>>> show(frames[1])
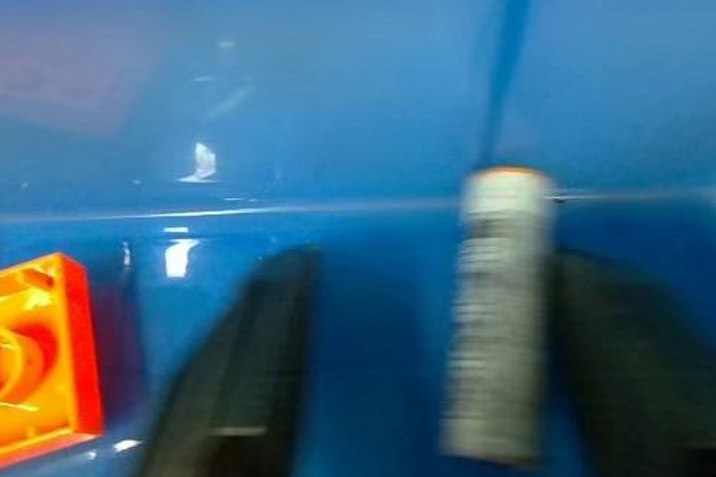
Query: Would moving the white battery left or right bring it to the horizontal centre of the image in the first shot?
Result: left
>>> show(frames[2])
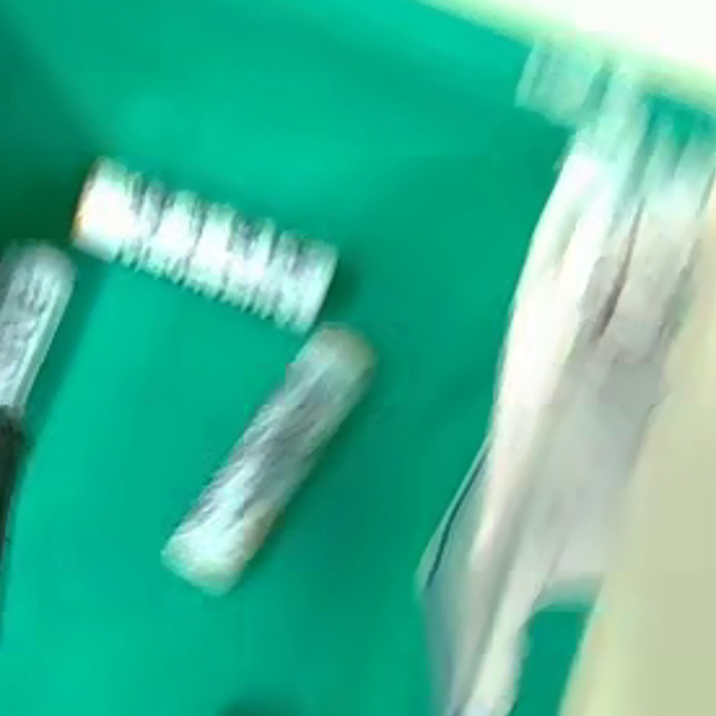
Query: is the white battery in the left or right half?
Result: left
